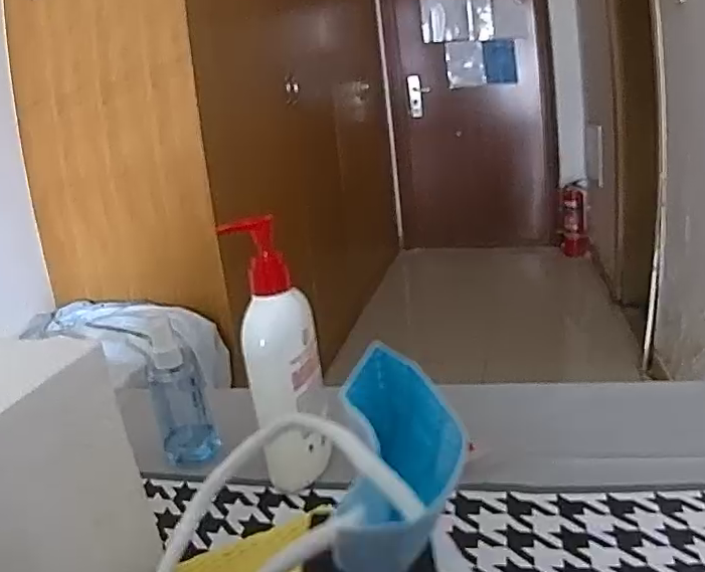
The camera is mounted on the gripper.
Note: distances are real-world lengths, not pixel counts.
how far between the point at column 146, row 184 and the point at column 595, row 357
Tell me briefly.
1.74 m
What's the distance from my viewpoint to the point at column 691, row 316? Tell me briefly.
The point at column 691, row 316 sits about 1.62 m away.
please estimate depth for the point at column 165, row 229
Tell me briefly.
About 1.56 m from the camera.
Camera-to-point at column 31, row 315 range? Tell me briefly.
It's roughly 1.61 m from the lens.
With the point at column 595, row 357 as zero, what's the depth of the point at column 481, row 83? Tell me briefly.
Depth difference is 1.36 m.
